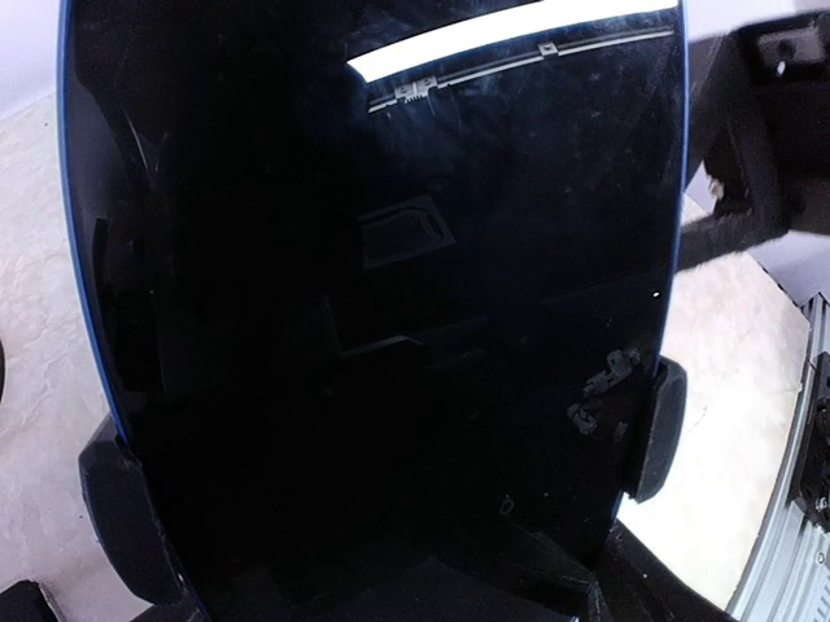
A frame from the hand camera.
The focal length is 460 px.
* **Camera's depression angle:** 56 degrees
